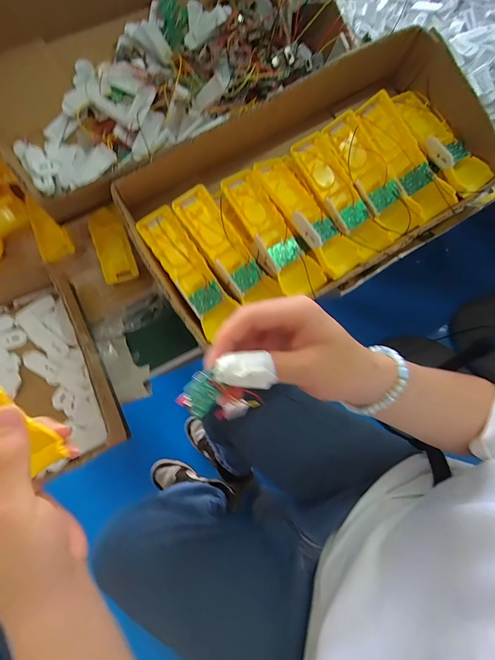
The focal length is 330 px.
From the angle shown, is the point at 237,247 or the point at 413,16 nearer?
the point at 237,247

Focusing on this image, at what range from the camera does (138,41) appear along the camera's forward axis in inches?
16.15

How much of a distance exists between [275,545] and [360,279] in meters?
0.399

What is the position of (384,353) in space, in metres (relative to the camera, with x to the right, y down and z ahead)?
(0.116, 0.020, 0.284)

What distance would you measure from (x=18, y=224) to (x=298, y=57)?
0.416 meters

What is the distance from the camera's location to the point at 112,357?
412 mm

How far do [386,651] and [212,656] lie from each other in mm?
309

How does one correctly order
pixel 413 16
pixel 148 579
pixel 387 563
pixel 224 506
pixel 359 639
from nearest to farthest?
pixel 359 639, pixel 387 563, pixel 148 579, pixel 413 16, pixel 224 506

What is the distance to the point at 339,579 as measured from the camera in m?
0.375

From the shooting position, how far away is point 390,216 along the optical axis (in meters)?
0.428

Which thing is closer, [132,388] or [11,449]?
[11,449]

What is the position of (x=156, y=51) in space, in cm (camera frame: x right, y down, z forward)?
(-11.2, -34.5, 41.2)

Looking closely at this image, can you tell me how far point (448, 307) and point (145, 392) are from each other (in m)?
1.311

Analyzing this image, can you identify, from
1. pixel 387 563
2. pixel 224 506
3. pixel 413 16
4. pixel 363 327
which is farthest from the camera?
pixel 363 327

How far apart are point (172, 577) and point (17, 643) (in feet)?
1.184

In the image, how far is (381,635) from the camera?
0.285 metres

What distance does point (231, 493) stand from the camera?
94.2 cm

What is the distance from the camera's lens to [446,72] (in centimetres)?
39.3

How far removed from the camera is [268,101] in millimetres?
371

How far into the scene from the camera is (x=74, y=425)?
1.229 feet

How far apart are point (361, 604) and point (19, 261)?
1.864ft

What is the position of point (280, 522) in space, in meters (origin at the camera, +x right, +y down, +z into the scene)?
(0.051, 0.295, 0.512)

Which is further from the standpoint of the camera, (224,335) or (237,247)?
(237,247)
